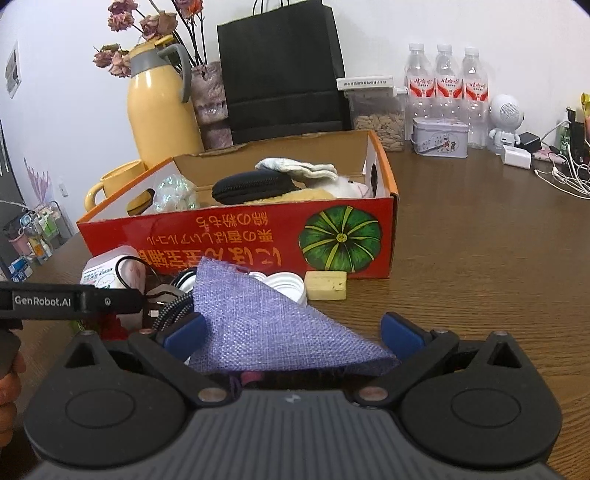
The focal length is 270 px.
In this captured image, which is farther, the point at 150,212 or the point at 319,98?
the point at 319,98

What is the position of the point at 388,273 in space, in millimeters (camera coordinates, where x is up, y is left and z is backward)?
(-20, -72, -202)

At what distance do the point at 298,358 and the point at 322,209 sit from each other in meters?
0.099

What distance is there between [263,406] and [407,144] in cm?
54.9

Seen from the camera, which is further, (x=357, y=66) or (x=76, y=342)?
(x=357, y=66)

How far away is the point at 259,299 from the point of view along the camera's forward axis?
0.144 m

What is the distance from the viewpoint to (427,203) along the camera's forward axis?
298 mm

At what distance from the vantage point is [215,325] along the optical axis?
5.14 inches

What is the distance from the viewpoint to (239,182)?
9.21 inches

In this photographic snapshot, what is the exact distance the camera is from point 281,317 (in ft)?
0.433

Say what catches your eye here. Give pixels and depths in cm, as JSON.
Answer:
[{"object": "purple woven cloth", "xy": [266, 324], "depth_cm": 12.9}, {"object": "tin", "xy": [438, 139], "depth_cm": 42.0}, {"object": "yellow block", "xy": [326, 286], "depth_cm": 19.6}, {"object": "box", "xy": [236, 240], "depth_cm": 20.7}]

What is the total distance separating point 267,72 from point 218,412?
1.907ft

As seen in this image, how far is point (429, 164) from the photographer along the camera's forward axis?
41.3 cm

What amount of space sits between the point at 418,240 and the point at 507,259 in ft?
0.302

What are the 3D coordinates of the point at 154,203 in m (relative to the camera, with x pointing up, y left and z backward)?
(0.057, 0.183, -0.326)

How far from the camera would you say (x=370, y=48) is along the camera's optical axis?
1.545ft

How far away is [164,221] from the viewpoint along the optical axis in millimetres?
209

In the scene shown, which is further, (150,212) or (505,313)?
(150,212)
